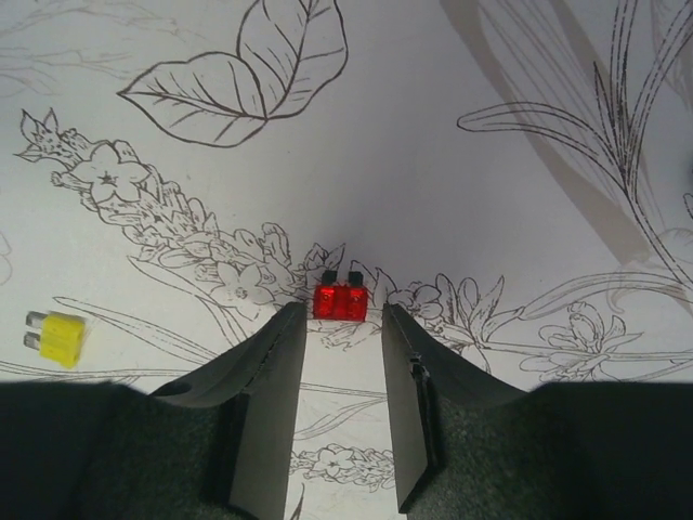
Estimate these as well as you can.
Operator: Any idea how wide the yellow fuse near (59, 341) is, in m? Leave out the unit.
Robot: 0.021
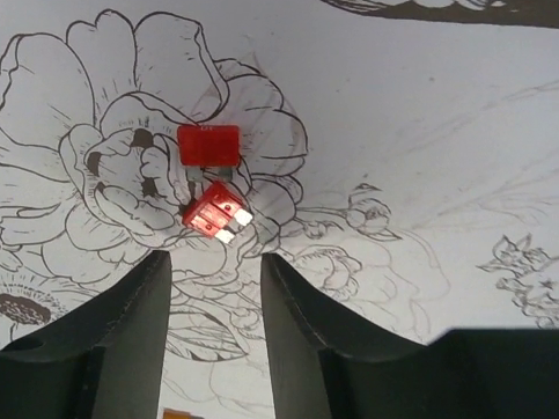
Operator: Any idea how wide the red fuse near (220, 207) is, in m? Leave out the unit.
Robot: 0.018
